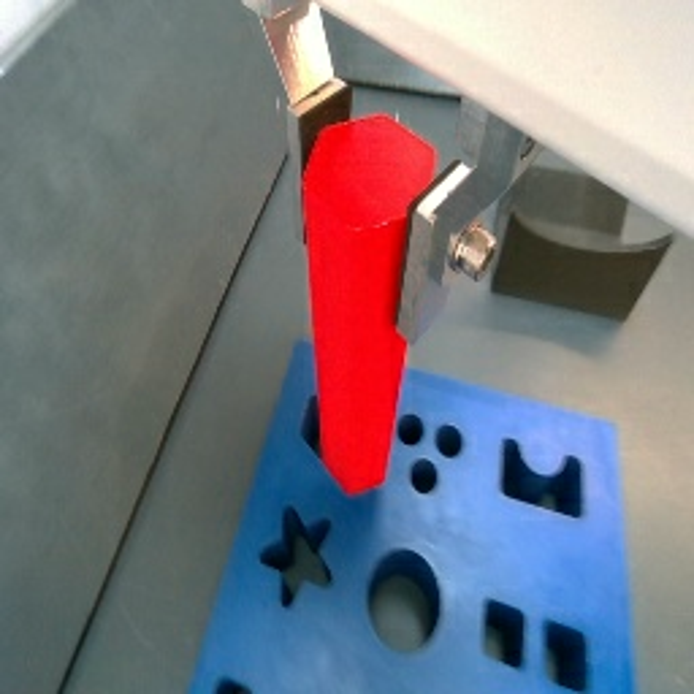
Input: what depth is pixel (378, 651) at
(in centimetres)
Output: 23.2 centimeters
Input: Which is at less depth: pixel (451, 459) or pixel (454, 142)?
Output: pixel (451, 459)
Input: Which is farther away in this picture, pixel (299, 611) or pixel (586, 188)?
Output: pixel (586, 188)
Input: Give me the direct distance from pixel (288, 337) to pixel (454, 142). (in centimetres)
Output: 27.4 centimeters
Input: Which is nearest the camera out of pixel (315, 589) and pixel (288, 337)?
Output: pixel (315, 589)
